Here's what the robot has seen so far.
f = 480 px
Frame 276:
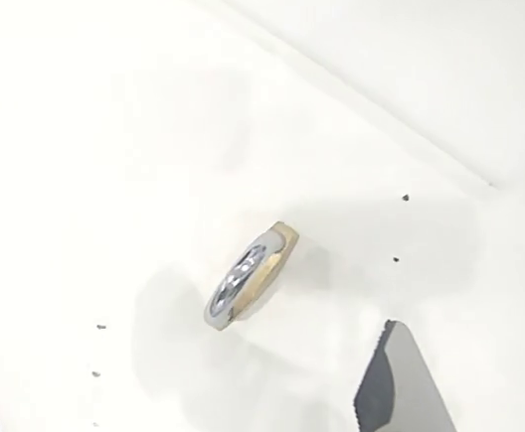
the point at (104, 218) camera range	21.2cm
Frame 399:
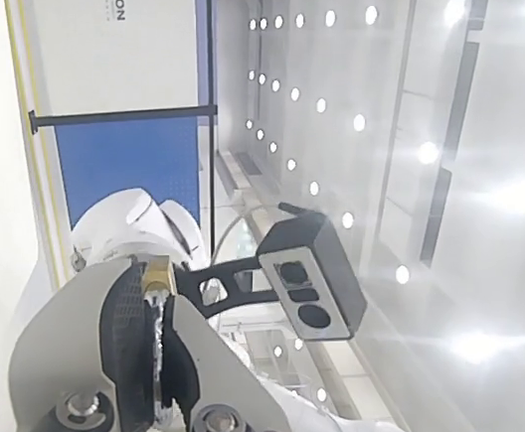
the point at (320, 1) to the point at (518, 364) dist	505.0cm
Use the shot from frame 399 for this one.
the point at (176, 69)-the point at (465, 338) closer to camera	the point at (176, 69)
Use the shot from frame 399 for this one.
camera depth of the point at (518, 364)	452.0cm
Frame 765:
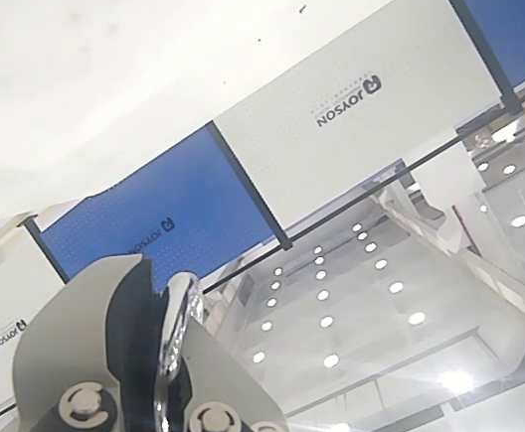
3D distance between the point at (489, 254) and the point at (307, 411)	280.8cm
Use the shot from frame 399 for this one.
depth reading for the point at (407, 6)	582.4cm
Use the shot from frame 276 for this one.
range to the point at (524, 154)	19.1cm
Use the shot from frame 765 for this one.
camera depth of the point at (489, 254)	594.9cm
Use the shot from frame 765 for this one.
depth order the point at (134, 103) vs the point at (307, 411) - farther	the point at (307, 411)
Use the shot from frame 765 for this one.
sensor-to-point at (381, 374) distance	591.5cm
